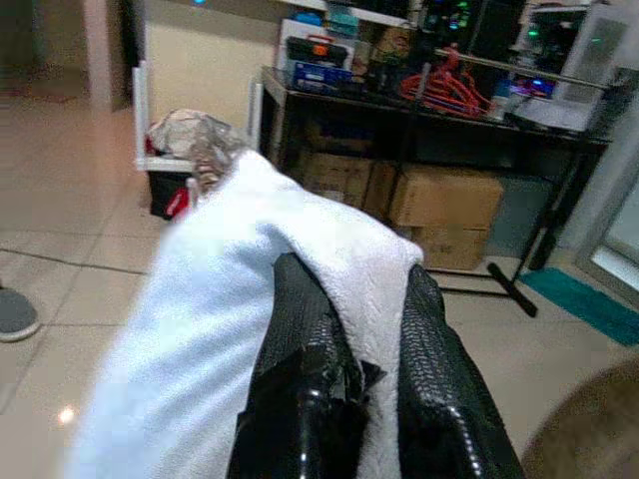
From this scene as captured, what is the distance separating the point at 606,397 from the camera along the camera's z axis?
477 millimetres

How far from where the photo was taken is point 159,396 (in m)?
0.112

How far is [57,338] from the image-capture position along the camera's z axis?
1089mm

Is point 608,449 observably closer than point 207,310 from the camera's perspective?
No

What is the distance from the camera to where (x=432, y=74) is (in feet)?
4.156

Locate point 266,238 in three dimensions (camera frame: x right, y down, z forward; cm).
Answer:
(-1.6, 0.1, 11.8)

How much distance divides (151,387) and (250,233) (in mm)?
52

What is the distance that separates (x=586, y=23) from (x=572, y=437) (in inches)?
54.51

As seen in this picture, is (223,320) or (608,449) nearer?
(223,320)

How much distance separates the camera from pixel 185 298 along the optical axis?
0.126 metres

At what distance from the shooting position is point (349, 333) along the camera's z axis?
61 millimetres

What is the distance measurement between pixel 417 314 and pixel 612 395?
54.6cm

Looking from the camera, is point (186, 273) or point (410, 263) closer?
point (410, 263)

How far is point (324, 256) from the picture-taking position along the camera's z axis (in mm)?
70

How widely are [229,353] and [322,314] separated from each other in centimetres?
5.8

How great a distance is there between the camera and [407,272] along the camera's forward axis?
7.7 cm

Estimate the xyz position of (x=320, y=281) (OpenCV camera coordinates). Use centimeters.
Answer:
(0.0, 0.8, 6.8)

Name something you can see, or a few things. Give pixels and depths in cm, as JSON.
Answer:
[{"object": "white fabric", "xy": [191, 340], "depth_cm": 11.7}]
